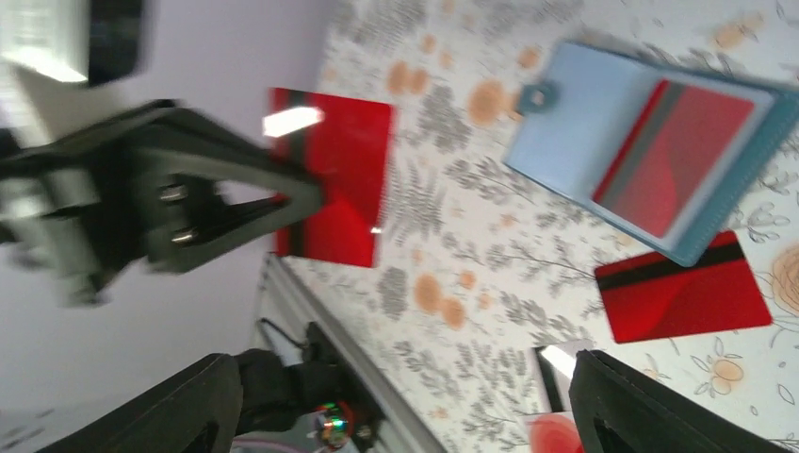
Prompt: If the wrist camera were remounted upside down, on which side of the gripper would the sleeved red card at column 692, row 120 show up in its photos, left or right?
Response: Left

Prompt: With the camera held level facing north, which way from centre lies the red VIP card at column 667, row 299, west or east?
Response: East

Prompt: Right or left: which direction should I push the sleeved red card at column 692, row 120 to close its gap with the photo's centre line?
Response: Left

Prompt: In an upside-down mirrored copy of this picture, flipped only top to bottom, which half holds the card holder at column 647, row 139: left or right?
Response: Right

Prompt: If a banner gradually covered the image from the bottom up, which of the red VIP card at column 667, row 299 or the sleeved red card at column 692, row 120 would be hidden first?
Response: The red VIP card

